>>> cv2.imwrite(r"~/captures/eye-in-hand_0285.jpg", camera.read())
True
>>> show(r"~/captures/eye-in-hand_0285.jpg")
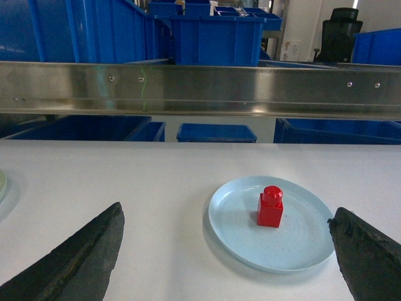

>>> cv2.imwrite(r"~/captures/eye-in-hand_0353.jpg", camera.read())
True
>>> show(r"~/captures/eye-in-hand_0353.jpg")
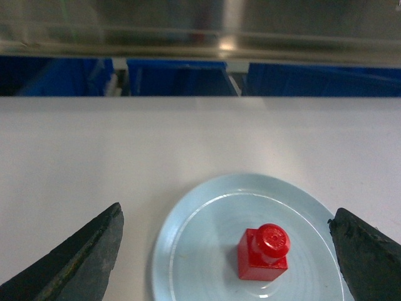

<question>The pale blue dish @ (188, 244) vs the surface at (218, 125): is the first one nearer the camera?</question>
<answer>yes</answer>
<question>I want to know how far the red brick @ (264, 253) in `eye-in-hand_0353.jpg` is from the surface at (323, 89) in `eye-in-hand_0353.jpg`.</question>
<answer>Between the red brick @ (264, 253) in `eye-in-hand_0353.jpg` and the surface at (323, 89) in `eye-in-hand_0353.jpg`, the distance is 560 mm.</answer>
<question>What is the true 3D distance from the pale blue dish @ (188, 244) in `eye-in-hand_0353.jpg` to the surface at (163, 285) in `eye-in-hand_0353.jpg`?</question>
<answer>Measured point to point, the pale blue dish @ (188, 244) in `eye-in-hand_0353.jpg` and the surface at (163, 285) in `eye-in-hand_0353.jpg` are 42 mm apart.</answer>
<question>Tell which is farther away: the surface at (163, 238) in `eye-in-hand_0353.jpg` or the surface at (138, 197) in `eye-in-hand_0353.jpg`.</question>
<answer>Of the surface at (163, 238) in `eye-in-hand_0353.jpg` and the surface at (138, 197) in `eye-in-hand_0353.jpg`, the one farther from the camera is the surface at (138, 197) in `eye-in-hand_0353.jpg`.</answer>
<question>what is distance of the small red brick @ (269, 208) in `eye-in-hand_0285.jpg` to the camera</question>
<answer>The small red brick @ (269, 208) in `eye-in-hand_0285.jpg` appears at a camera distance of 345 mm.</answer>
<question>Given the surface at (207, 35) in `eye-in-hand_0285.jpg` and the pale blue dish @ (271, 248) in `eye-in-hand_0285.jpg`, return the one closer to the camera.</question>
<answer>Looking at the surface at (207, 35) in `eye-in-hand_0285.jpg` and the pale blue dish @ (271, 248) in `eye-in-hand_0285.jpg`, the camera sits closer to the pale blue dish @ (271, 248) in `eye-in-hand_0285.jpg`.</answer>
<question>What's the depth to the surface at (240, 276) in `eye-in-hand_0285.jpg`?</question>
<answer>The image puts the surface at (240, 276) in `eye-in-hand_0285.jpg` at a depth of 301 mm.</answer>
